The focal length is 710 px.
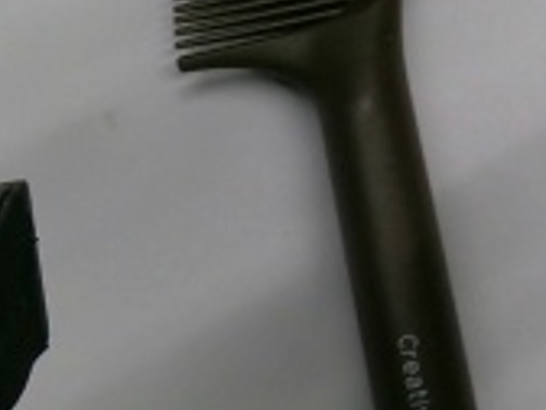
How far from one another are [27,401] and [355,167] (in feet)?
0.26

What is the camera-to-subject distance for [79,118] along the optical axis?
0.15m

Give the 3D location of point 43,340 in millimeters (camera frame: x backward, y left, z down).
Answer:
(-97, 30, 18)

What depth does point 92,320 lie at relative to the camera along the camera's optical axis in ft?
0.47

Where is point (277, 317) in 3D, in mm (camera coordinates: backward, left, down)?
(-142, -1, 22)

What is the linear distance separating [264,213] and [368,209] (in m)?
0.02

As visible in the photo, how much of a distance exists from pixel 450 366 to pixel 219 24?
8.3cm

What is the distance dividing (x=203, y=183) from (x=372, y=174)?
35mm

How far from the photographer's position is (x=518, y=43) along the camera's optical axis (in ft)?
0.47

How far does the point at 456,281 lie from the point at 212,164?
55 mm

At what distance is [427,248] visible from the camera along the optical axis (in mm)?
132

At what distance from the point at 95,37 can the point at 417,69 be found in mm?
68

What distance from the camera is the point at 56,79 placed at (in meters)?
0.15

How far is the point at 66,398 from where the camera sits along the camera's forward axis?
143mm

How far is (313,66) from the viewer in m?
0.14

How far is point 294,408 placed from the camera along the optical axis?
0.14 metres

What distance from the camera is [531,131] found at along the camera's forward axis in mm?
142

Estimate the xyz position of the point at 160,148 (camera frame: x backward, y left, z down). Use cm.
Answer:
(-14.7, 2.2, -1.2)
